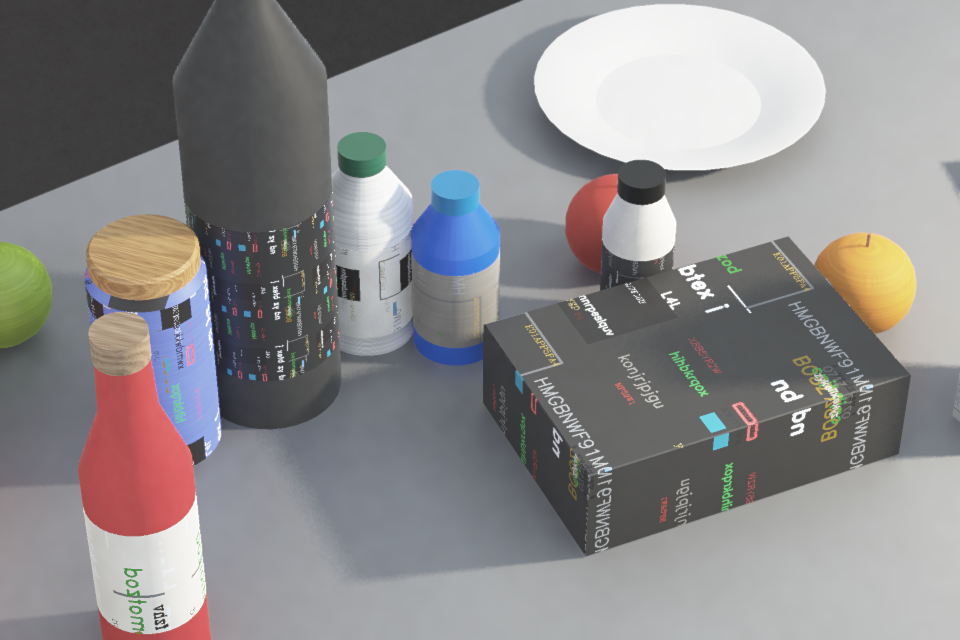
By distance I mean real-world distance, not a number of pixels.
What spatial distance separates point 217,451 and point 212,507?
49 millimetres

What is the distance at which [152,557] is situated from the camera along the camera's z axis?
4.188ft

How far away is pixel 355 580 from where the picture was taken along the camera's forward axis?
4.590ft

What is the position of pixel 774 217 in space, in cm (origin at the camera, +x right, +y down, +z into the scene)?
(20.3, -7.1, 166.1)

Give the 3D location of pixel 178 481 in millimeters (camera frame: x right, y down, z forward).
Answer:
(-157, 84, 1259)

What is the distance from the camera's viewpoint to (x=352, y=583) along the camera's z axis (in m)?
1.397

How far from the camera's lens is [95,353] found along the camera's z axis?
1.209 meters

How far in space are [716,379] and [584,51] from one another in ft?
1.424

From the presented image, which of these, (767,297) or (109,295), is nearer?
(109,295)

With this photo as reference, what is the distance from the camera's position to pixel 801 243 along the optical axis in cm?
163.9

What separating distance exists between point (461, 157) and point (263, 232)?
1.121 feet

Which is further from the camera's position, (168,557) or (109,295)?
(109,295)

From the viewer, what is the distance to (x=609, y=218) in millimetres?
1506

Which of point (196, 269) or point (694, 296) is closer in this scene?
point (196, 269)

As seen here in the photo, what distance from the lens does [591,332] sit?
4.811 feet

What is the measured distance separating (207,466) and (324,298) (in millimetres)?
126

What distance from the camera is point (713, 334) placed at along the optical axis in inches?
57.68
